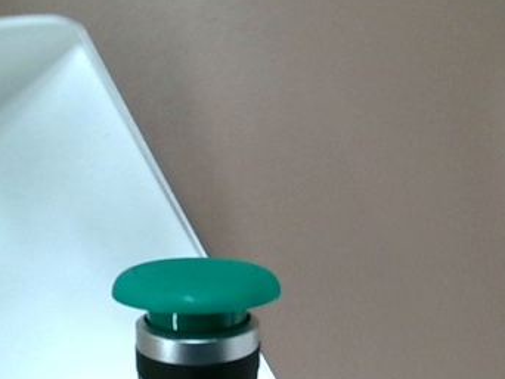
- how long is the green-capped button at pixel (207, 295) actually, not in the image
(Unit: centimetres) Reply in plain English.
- It's 3.8cm long.
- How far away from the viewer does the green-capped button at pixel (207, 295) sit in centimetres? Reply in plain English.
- That's 12.5cm.
